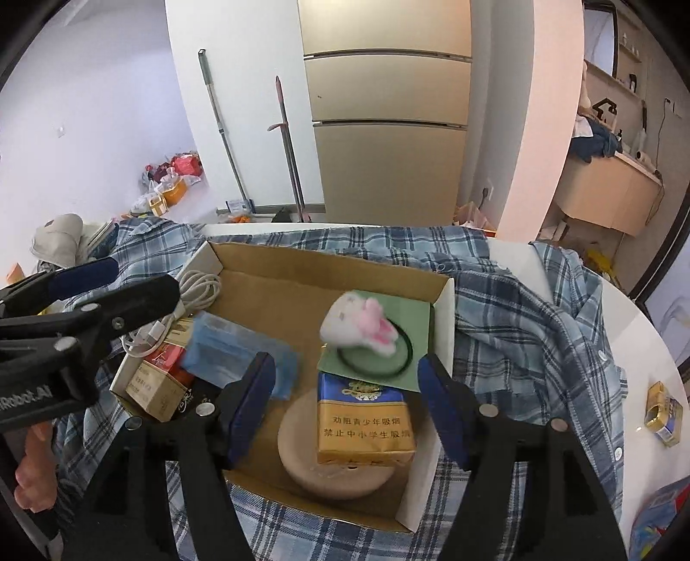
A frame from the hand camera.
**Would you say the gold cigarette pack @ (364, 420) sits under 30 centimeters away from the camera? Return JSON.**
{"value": true}

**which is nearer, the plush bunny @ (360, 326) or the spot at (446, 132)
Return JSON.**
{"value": "plush bunny @ (360, 326)"}

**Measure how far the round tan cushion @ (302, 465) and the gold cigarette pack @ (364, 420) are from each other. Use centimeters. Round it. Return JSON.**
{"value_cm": 5}

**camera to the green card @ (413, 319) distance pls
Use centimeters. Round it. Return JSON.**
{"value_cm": 20}

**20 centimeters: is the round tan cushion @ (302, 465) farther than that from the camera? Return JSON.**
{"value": false}

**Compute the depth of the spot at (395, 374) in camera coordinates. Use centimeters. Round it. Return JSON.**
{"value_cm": 16}

